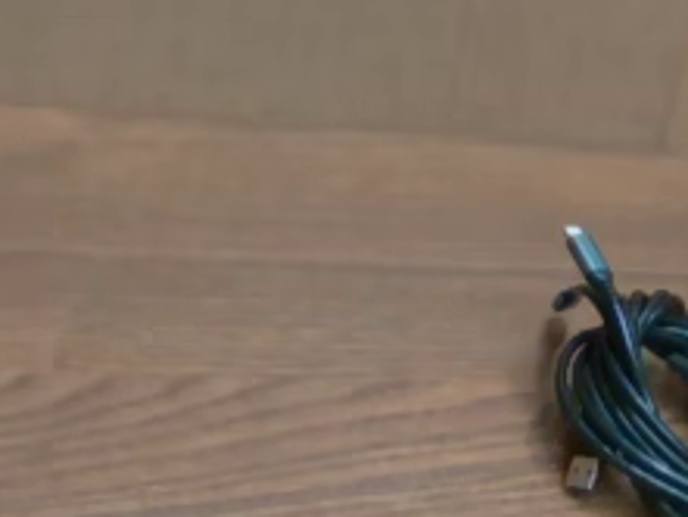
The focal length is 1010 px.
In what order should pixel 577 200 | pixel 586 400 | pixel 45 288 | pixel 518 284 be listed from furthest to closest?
1. pixel 577 200
2. pixel 518 284
3. pixel 45 288
4. pixel 586 400

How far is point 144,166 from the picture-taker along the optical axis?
0.552 metres

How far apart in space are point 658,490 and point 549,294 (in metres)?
0.156

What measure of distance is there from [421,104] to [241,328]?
0.819ft

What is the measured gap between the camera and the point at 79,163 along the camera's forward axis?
1.795ft

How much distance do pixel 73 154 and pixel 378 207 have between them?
164 mm

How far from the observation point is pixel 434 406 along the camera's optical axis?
1.309ft

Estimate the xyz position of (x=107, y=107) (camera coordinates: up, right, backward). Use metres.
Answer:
(0.089, -0.136, -0.611)

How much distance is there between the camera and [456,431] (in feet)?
1.268

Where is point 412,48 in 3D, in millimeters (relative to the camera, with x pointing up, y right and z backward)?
(127, 43, -609)

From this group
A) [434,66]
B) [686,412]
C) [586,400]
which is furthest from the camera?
[434,66]

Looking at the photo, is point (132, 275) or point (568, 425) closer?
point (568, 425)

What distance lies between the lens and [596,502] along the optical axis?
358 millimetres

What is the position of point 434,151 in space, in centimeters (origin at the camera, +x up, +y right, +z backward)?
(6.5, 5.6, -61.2)

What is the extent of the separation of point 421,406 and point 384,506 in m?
0.059

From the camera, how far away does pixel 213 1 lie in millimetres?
586

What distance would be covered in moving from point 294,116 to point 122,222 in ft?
0.533

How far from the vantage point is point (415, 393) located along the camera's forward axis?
1.325ft

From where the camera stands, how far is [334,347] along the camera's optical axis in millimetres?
426

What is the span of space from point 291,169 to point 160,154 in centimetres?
7.1

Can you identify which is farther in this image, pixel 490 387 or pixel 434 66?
pixel 434 66

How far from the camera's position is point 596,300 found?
1.238 ft

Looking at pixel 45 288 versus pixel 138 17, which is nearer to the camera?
pixel 45 288
